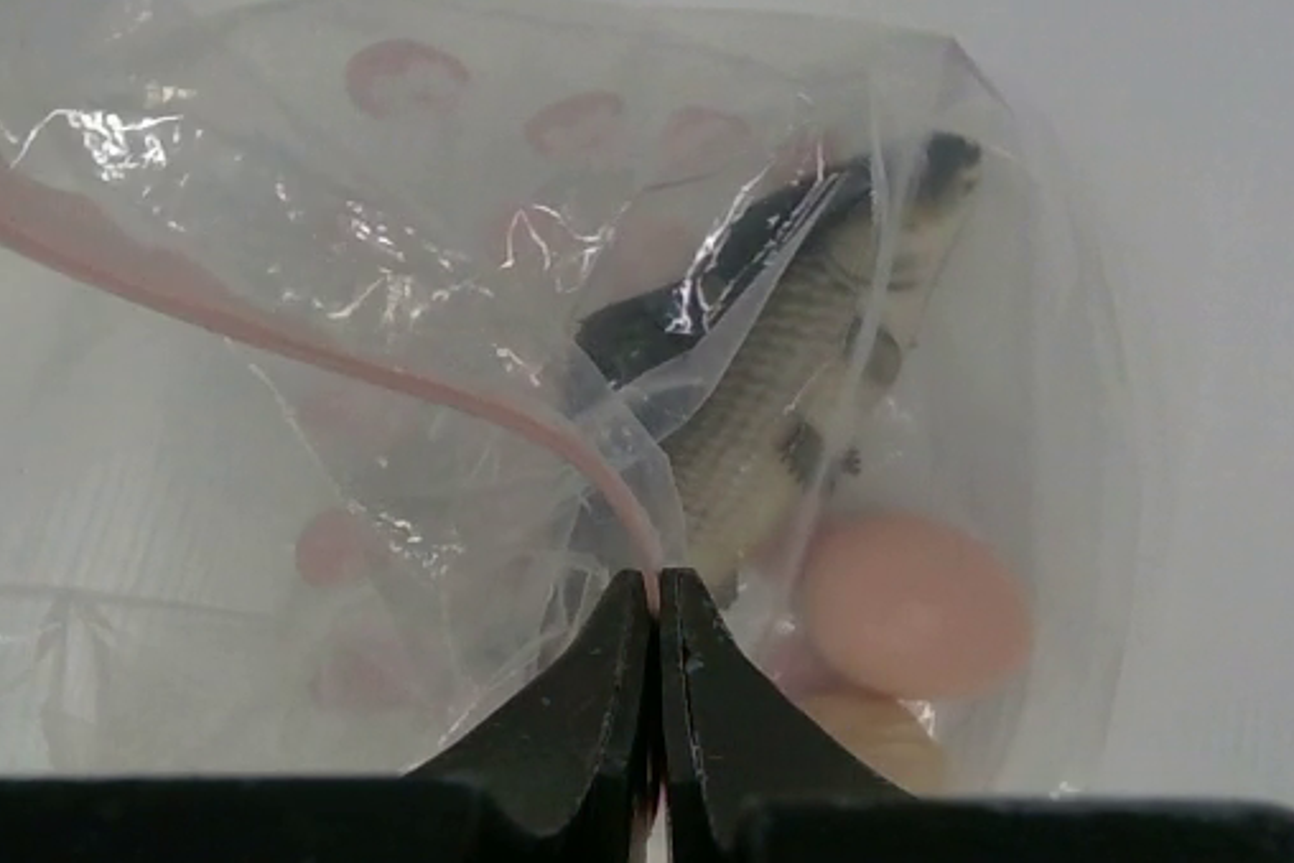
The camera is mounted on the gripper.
Prompt: I need the width of the pink ball seen at 913,609. In centimeters, please. Just the number.
Response: 6.1

Prompt: Give me the depth of the pink ball seen at 913,609. In centimeters, please. Just the number.
Response: 27.4

Prompt: distance from camera to the fish seen at 752,446 in centimeters? Just the number.
Response: 28.2

